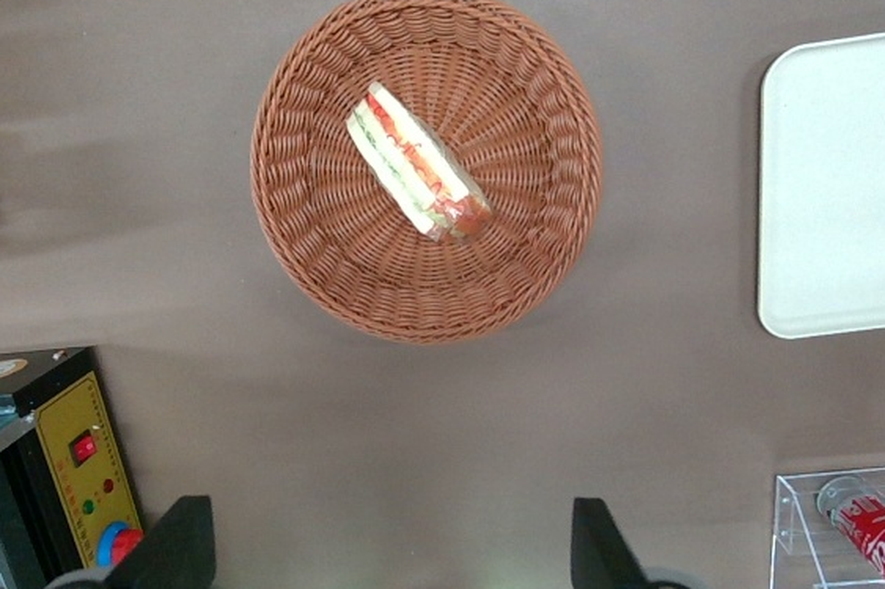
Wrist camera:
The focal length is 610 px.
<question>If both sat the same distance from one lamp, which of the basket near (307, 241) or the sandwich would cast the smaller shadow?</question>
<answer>the sandwich</answer>
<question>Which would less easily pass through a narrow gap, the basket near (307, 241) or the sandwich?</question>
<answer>the basket</answer>
